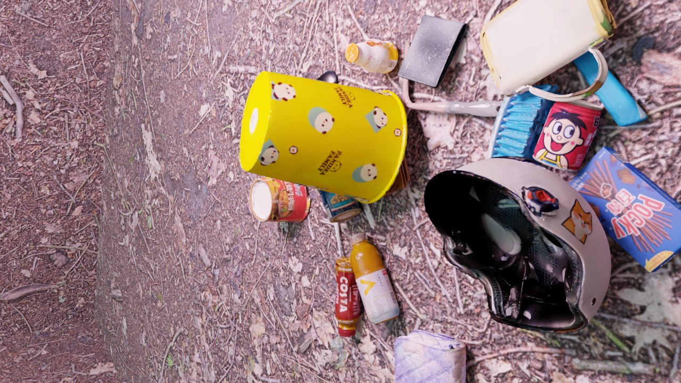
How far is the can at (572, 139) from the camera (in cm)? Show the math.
Edge pixels: (581, 100), (554, 167)
Real size: about 10.2 cm
Size in the image = sqrt((581 - 554)^2 + (167 - 100)^2) = 72 px
Focal length: about 490 px
Depth = focal length * real size / size in the image = 490 * 10.2 / 72 = 69.4 cm
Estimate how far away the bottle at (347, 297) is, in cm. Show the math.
Edge pixels: (347, 258), (346, 337)
Real size: about 17.7 cm
Size in the image = sqrt((347 - 346)^2 + (337 - 258)^2) = 79 px
Depth = focal length * real size / size in the image = 490 * 17.7 / 79 = 109.8 cm
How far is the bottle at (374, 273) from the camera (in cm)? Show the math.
Edge pixels: (356, 233), (385, 321)
Real size: about 19.4 cm
Size in the image = sqrt((385 - 356)^2 + (321 - 233)^2) = 93 px
Depth = focal length * real size / size in the image = 490 * 19.4 / 93 = 102.2 cm
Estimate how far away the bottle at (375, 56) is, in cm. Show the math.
Edge pixels: (345, 53), (398, 58)
Real size: about 10.3 cm
Size in the image = sqrt((398 - 345)^2 + (58 - 53)^2) = 53 px
Depth = focal length * real size / size in the image = 490 * 10.3 / 53 = 95.2 cm
